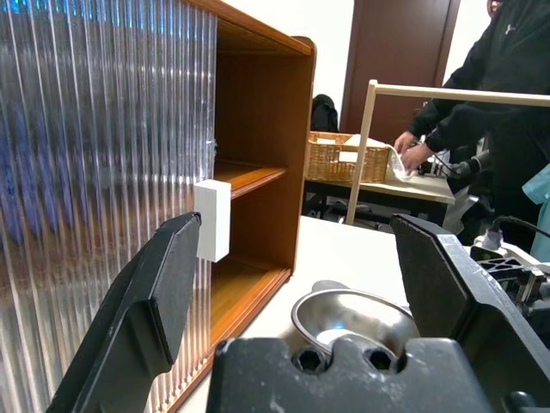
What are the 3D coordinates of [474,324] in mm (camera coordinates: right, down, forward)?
(42, 25, 70)

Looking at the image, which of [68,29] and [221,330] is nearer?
[68,29]

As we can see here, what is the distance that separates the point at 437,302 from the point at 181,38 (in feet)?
0.65

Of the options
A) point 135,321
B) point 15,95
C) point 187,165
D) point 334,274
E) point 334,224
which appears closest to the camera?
point 135,321

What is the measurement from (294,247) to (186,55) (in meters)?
0.34

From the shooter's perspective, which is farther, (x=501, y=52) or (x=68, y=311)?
(x=501, y=52)

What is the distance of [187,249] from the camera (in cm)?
9.8

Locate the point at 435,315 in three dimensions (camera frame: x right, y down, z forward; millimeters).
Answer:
(39, 26, 82)

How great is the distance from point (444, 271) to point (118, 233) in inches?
6.37

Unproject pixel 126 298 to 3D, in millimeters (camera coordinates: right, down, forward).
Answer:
(-30, 19, 69)

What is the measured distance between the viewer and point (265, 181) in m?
0.39

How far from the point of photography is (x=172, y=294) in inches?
3.18

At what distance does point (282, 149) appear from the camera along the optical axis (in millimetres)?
463

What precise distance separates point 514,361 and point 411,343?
0.068ft

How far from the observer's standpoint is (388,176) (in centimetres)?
123.5

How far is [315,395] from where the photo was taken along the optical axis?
0.173 ft

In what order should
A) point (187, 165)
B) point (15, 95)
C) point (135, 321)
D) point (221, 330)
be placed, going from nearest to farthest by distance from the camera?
1. point (135, 321)
2. point (15, 95)
3. point (187, 165)
4. point (221, 330)

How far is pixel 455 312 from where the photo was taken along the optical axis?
74 mm

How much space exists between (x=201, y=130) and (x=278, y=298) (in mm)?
297

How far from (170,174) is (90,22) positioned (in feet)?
0.30

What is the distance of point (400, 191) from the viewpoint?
44.77 inches

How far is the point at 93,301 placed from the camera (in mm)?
175

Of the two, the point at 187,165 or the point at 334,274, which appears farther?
the point at 334,274
